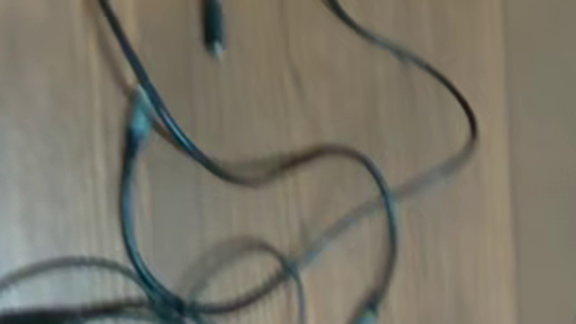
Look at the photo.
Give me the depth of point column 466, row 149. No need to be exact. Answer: Looks like 23 inches.
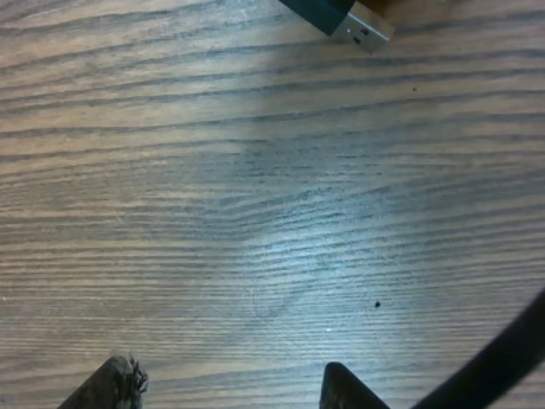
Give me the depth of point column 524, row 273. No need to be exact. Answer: Looks like 7 inches.
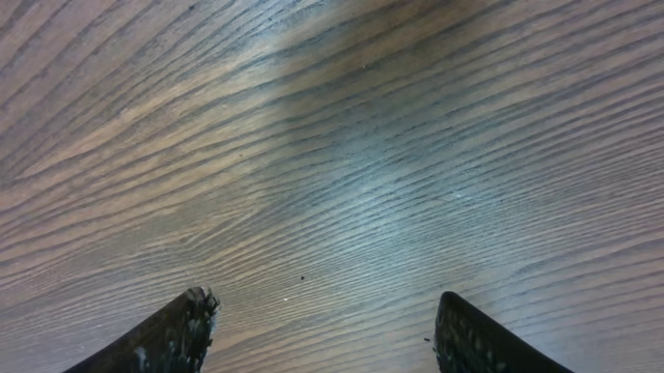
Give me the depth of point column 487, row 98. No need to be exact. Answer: Looks like 5 inches.
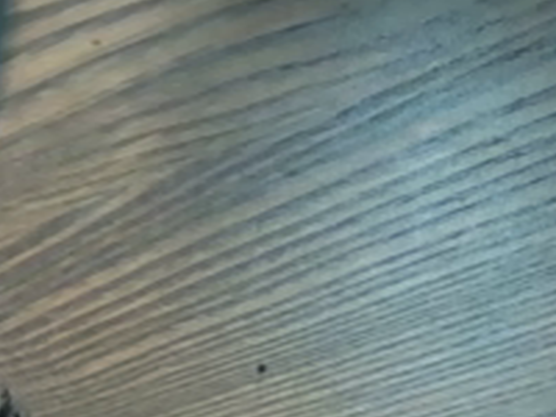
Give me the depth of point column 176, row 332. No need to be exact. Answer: Looks like 8 inches.
